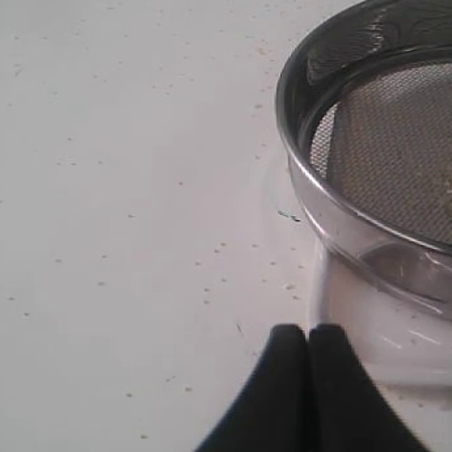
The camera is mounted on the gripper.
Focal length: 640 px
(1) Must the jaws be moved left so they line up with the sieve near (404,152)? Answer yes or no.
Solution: no
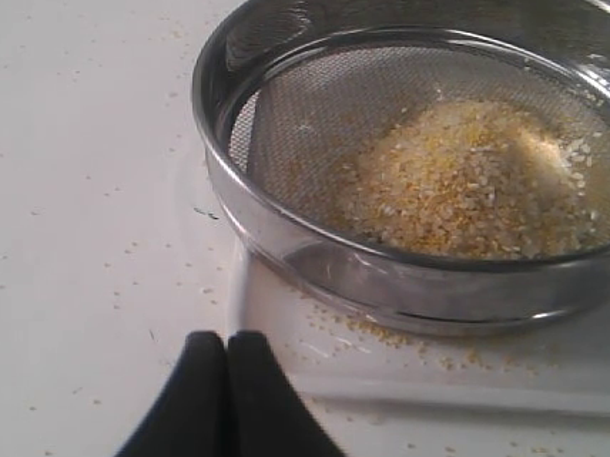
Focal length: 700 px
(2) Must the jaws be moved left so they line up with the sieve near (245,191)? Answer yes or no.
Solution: no
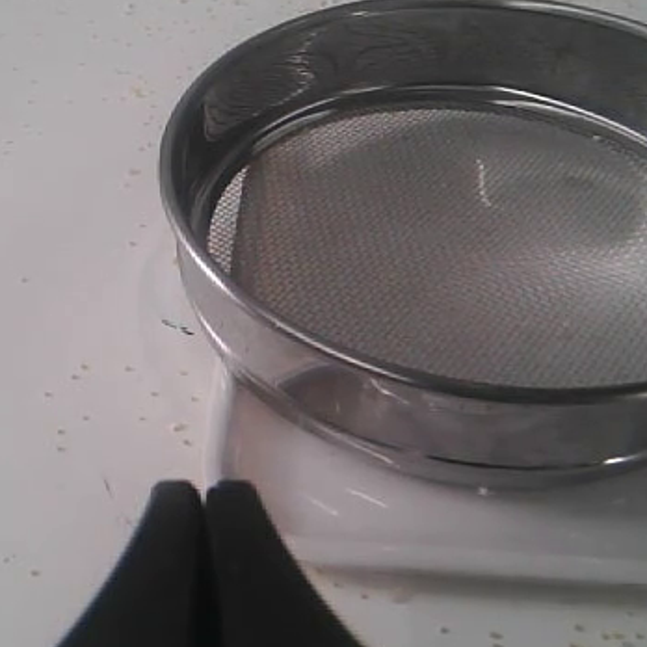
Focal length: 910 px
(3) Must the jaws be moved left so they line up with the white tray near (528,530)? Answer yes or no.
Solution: no
